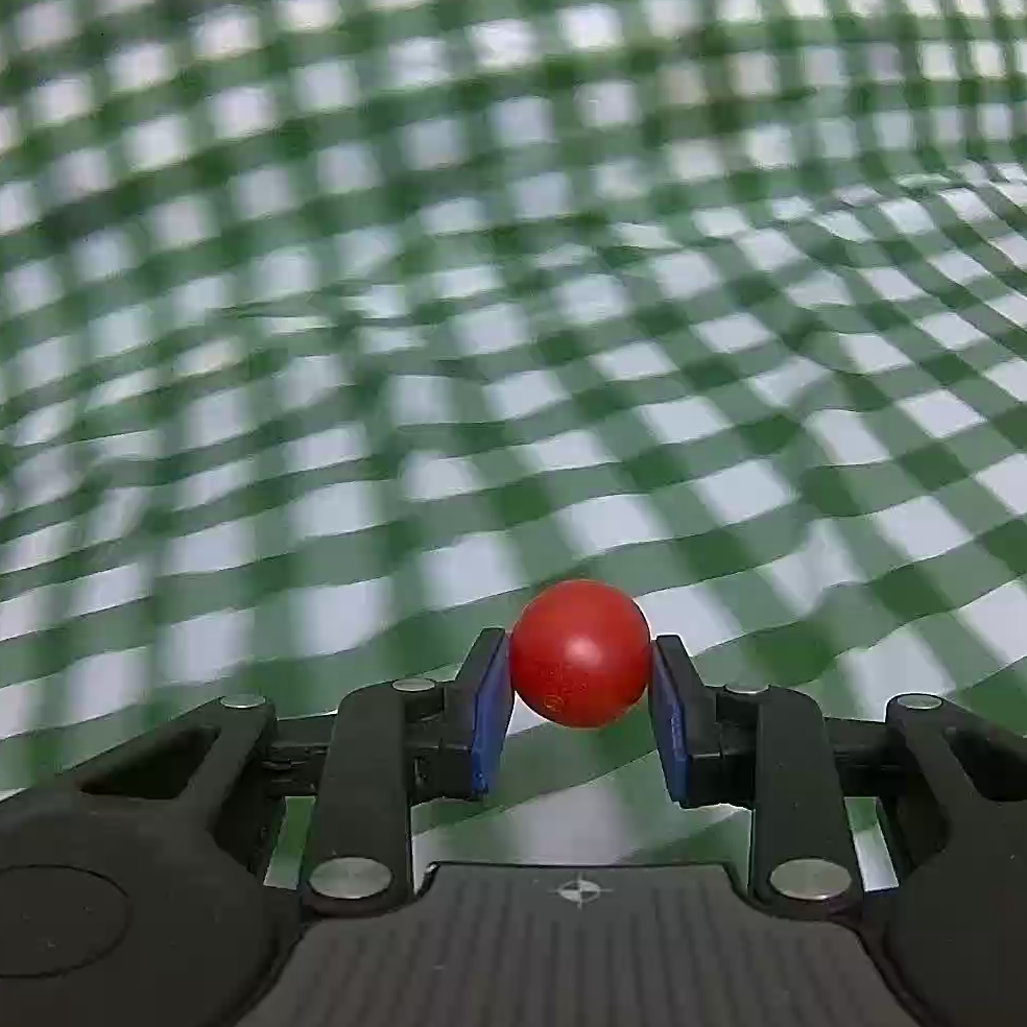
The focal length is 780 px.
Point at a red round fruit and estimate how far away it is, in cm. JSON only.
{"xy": [579, 647], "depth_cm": 12.9}
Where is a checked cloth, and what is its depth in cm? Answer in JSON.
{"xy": [307, 219], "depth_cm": 46.8}
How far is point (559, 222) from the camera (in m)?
0.491
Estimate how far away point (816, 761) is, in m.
0.078
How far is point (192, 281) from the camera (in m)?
0.463
